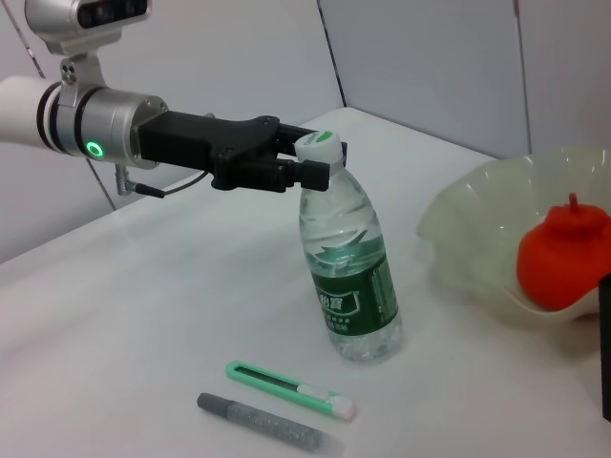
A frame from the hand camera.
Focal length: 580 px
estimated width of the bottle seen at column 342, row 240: 2.3 inches
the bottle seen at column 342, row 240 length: 7.1 inches
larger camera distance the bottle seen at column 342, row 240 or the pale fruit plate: the pale fruit plate
